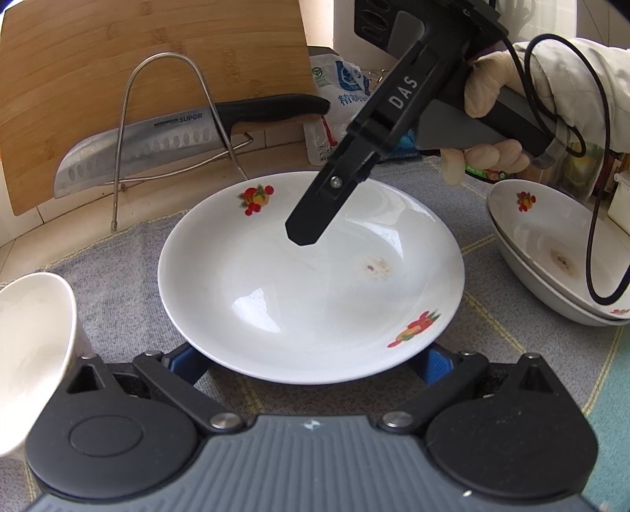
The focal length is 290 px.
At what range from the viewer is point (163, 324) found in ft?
0.530

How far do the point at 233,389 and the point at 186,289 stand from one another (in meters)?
0.058

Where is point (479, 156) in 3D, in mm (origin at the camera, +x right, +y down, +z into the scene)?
(110, -70, 159)

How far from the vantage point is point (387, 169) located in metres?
0.324

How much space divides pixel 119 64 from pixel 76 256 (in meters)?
0.189

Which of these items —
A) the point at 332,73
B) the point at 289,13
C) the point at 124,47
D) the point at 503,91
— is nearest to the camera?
the point at 503,91

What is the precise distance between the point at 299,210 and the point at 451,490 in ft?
0.424

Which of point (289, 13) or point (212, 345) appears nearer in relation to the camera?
point (212, 345)

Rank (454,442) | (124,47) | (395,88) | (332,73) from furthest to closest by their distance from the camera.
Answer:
(332,73) > (124,47) > (395,88) > (454,442)

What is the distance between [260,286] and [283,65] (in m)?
0.255

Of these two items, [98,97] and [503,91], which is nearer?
[503,91]

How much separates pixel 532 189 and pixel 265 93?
0.301 meters

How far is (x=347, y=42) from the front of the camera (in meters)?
0.333

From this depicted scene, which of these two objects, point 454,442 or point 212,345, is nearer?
point 454,442

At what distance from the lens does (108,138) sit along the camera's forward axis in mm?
202

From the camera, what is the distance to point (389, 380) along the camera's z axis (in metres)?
0.138

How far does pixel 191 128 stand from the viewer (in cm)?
24.0

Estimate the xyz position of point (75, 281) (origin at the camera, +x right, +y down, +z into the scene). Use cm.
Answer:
(-19.5, 1.5, 18.5)

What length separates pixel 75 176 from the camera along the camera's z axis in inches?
7.83

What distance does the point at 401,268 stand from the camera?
0.182m

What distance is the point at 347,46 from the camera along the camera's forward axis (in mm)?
338

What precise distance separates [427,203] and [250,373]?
0.236 meters

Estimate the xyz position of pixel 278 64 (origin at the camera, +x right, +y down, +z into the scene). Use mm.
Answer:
(-37, -221, 270)
